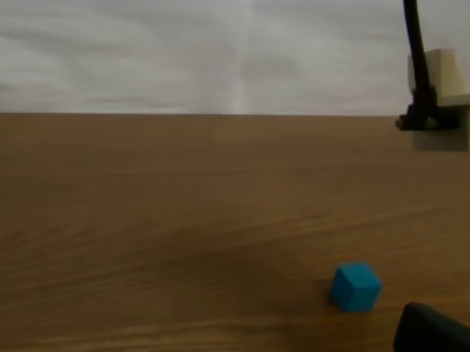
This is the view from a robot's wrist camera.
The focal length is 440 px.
> In a straight line, how far is the blue cube from the fingertips?
1. 2 inches 2. 1 inch 3. 5 inches 4. 11 inches
4. 11 inches
